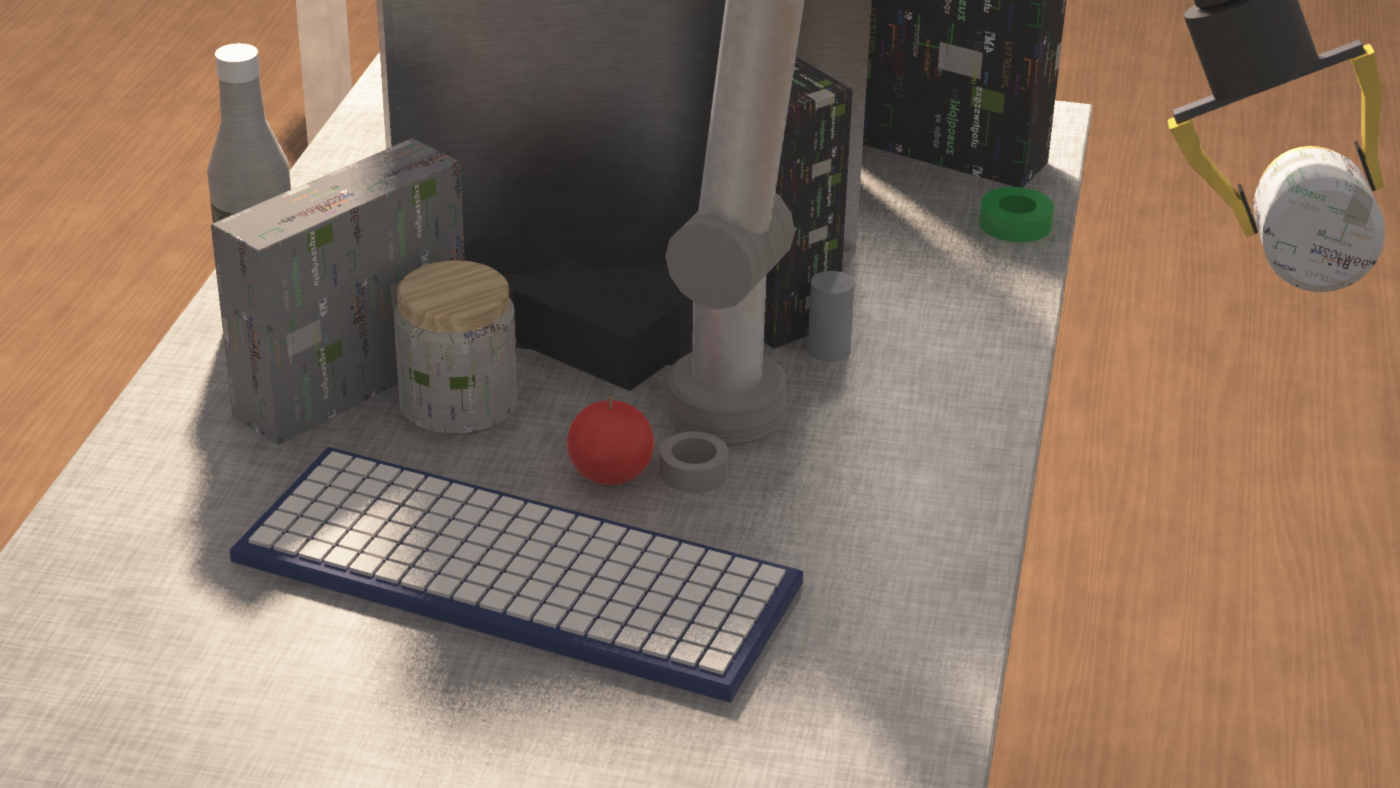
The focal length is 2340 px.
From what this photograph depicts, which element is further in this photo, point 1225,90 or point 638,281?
point 638,281

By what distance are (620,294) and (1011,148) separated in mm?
423

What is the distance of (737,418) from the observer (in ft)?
5.463

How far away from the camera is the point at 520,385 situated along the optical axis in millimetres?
1742

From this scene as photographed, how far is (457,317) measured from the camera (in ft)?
5.346

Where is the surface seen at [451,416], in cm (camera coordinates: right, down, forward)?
(-17.8, 1.6, 167.0)

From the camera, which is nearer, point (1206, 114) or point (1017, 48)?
point (1017, 48)

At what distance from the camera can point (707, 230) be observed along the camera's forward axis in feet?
5.226

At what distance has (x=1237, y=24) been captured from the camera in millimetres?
1362

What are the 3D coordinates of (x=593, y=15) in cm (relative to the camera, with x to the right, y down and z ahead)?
(-8.0, -28.6, 176.4)

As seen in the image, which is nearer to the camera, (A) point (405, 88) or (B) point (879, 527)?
(B) point (879, 527)

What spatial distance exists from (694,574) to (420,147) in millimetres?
404

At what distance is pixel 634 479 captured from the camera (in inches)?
64.75

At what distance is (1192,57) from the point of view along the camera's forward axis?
3.835m

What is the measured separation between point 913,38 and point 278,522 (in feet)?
2.433

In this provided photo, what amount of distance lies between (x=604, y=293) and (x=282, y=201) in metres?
0.260

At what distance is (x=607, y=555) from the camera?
1.545 m

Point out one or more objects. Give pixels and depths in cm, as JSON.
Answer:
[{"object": "cylinder", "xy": [830, 316], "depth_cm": 175.4}, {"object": "jar", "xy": [1318, 219], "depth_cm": 137.7}]
